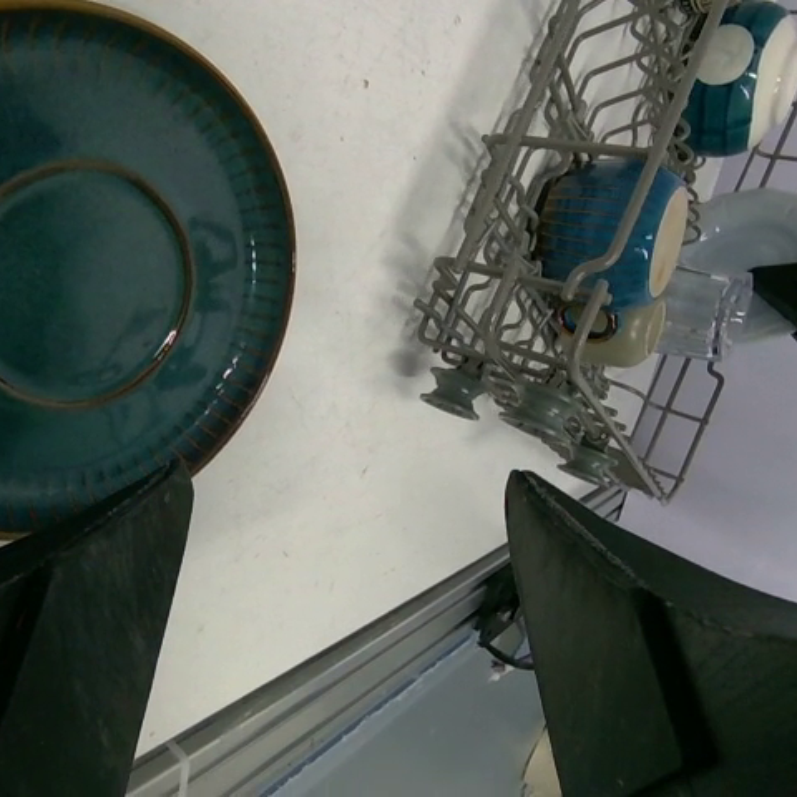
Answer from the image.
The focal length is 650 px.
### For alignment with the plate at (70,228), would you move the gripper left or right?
Left.

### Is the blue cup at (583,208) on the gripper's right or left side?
Right.

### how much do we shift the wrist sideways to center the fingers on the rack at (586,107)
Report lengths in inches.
Right by 5.2 in.

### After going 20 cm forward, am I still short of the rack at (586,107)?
Yes.

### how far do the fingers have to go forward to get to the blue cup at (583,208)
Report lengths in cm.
22.2 cm.

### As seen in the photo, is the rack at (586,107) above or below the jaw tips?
Above.

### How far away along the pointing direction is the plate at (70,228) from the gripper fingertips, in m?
0.061 m.

